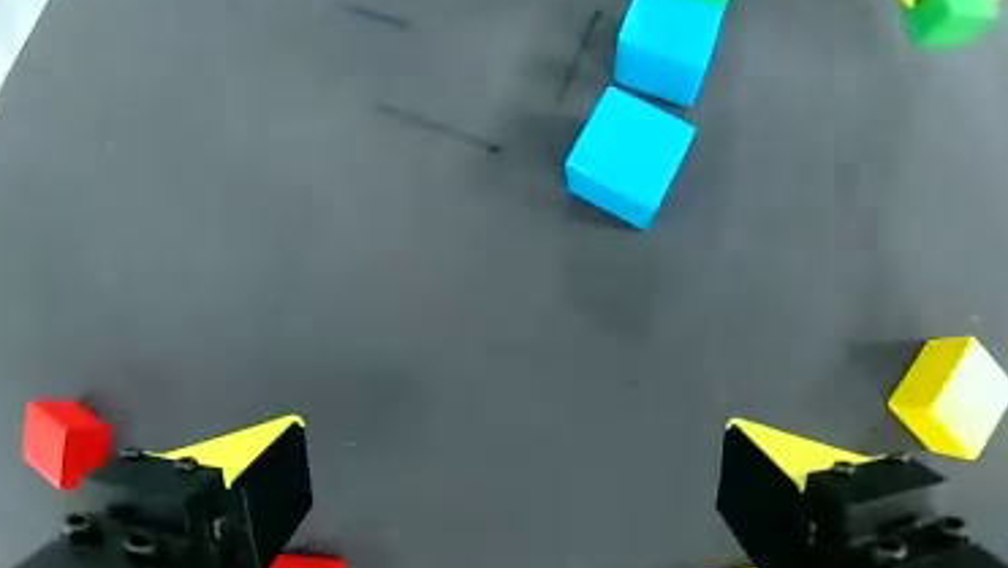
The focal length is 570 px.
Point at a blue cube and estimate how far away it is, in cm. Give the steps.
Location: (628, 153)
Opposite edges: (583, 134), (672, 179)
Apparent size = √((672 - 583)² + (179 - 134)²) = 100 px
Physical size ≈ 3.0 cm
Distance from the camera = focal length · physical size / apparent size = 570 · 3.0 / 100 = 17.1 cm
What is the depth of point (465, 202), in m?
0.20
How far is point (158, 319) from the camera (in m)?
0.20
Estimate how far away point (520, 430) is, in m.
0.18
